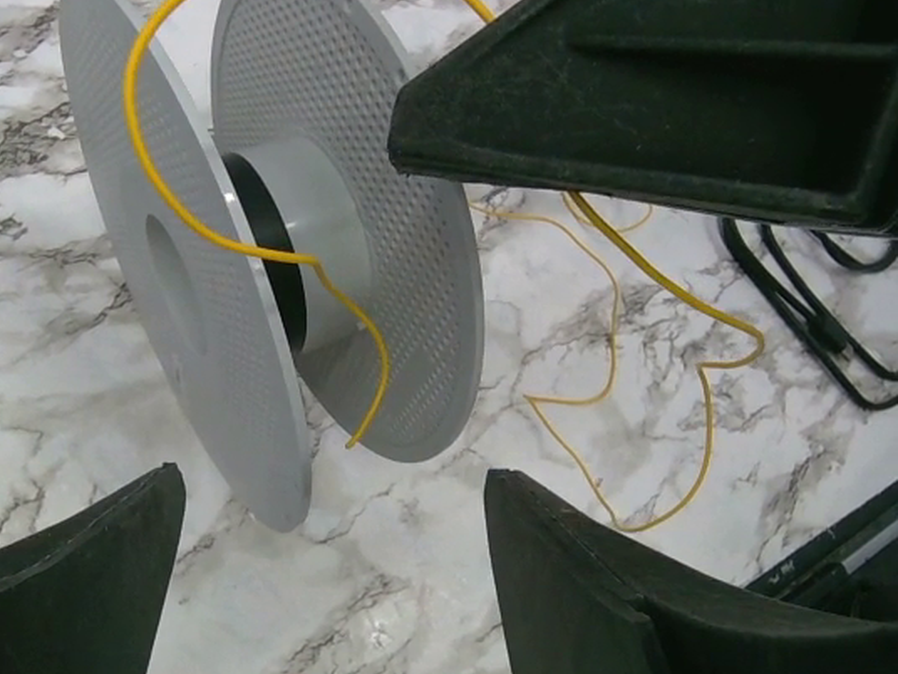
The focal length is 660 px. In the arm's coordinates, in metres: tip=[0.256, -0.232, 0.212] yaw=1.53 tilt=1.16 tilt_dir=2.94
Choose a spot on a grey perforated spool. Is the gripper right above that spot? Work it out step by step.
Grey perforated spool: at (307, 66)
Going straight down, the gripper lands at: (253, 521)
Offset right in the picture ≈ -0.001 m
Offset up in the picture ≈ 0.146 m
Picture right, in the arm's axes = (cos(yaw), sin(yaw)) = (cos(1.53), sin(1.53)) = (0.041, 0.999)
Picture up, in the arm's axes = (-sin(yaw), cos(yaw)) = (-0.999, 0.041)
Move = offset right · picture right + offset up · picture up = -0.001 · (0.041, 0.999) + 0.146 · (-0.999, 0.041) = (-0.146, 0.005) m
Goal = tip + move = (0.256, -0.232) + (-0.146, 0.005) = (0.110, -0.227) m
Length of the move = √((-0.146)² + 0.005²) = 0.146 m
Lined up (within 0.02 m)? 0.146 ≥ 0.02, so no
